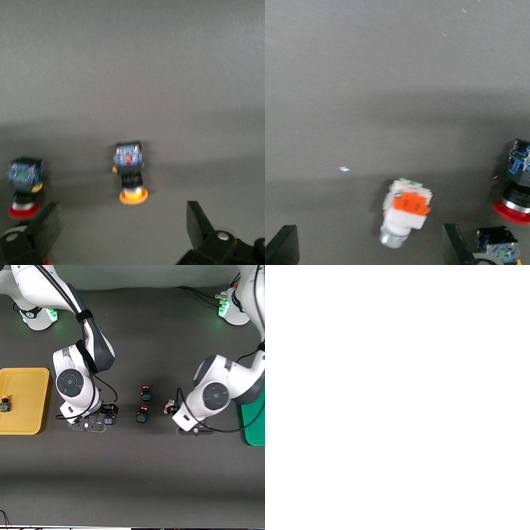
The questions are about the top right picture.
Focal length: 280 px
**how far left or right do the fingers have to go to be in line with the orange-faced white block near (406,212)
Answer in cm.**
Roughly 2.6 cm to the right.

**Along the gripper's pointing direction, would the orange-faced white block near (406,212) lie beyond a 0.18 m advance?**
nope

